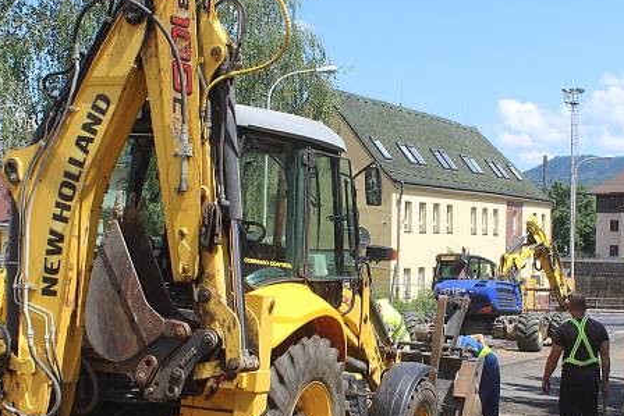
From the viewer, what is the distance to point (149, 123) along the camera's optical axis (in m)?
7.41

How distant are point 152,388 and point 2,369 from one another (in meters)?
1.04

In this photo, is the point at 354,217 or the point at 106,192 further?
the point at 354,217

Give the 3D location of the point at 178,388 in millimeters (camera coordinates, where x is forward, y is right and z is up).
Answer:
(6247, -818, -1116)

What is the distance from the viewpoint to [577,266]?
7499cm

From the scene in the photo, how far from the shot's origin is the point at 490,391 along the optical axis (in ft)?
35.5

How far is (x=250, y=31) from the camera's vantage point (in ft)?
87.6

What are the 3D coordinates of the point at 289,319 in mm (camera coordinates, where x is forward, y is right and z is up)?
(6793, -154, -750)

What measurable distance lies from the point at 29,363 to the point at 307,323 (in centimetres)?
189

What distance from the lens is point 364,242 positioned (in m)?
8.60

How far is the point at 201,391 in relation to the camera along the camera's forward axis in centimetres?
644

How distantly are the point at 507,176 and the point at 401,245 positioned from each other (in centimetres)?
1735

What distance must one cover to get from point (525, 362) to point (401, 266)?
24512mm

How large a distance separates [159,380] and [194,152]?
57.0 inches

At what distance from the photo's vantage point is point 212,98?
264 inches

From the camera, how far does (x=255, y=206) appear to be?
24.2 ft

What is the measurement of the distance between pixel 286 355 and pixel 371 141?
42.6m

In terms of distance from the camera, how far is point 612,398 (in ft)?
55.8

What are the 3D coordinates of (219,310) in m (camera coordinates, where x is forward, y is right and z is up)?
(6.32, -0.57, -0.64)

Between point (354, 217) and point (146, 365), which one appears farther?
point (354, 217)
